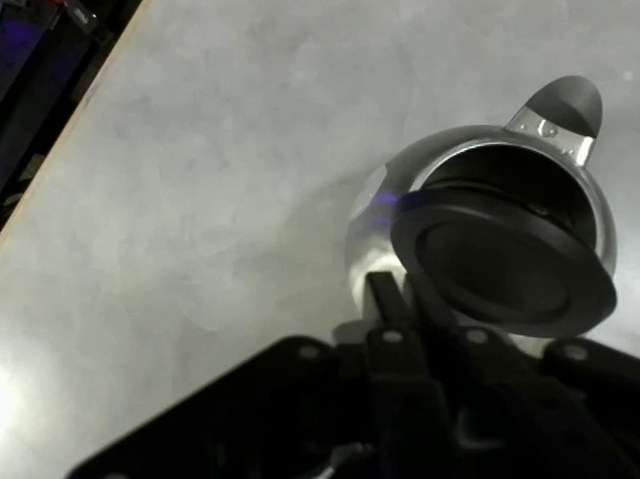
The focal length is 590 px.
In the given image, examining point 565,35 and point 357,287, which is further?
point 565,35

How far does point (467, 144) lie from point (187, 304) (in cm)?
30.5

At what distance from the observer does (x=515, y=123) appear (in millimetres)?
292

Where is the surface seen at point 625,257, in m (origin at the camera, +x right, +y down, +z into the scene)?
(0.235, 0.014, 0.468)

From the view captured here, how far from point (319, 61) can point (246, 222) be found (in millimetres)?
152

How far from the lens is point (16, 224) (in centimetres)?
53.4

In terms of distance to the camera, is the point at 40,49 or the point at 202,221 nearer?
the point at 202,221

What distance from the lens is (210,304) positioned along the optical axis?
50.2cm

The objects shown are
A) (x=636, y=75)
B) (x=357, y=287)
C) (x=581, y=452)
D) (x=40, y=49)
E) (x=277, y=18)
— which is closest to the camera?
(x=581, y=452)

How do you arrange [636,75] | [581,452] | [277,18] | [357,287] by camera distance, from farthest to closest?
[277,18]
[636,75]
[357,287]
[581,452]

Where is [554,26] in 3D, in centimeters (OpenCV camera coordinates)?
(18.9, -17.3, 49.0)

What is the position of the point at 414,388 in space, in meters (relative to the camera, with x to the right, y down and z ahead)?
(0.016, 0.025, 0.101)

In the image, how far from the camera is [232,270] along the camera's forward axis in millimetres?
503

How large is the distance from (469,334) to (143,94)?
469mm

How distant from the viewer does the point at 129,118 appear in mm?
529

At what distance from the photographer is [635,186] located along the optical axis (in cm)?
47.1

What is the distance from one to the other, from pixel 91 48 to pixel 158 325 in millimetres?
279

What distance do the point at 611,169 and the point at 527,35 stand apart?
0.127m

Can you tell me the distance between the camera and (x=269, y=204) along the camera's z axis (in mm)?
504

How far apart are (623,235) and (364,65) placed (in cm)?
24.7

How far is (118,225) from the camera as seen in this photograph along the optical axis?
0.520 m

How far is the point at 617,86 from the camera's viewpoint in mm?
480

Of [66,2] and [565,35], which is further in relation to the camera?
[66,2]
